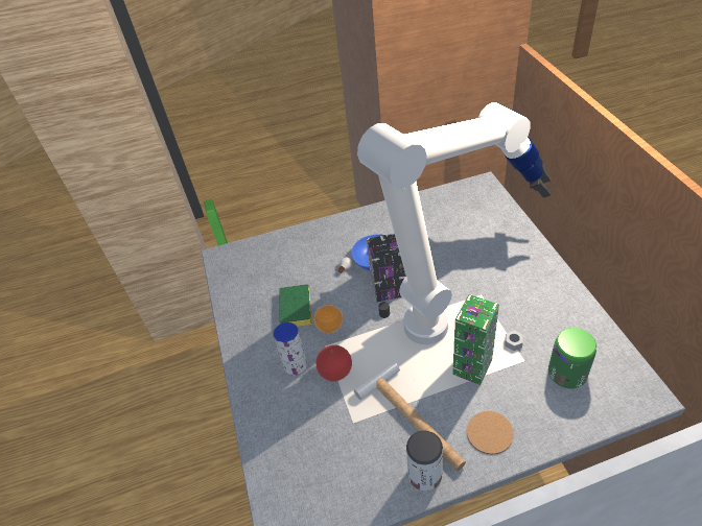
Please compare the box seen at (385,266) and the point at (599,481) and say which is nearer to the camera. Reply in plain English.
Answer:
It's the point at (599,481).
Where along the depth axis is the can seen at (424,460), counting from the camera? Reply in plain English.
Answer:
The can seen at (424,460) sits about 102 cm away.
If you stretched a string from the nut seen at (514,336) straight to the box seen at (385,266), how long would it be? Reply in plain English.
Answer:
Close to 34 cm.
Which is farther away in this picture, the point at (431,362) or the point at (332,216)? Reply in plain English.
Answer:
the point at (332,216)
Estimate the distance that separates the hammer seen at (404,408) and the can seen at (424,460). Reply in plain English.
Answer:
About 19 cm.
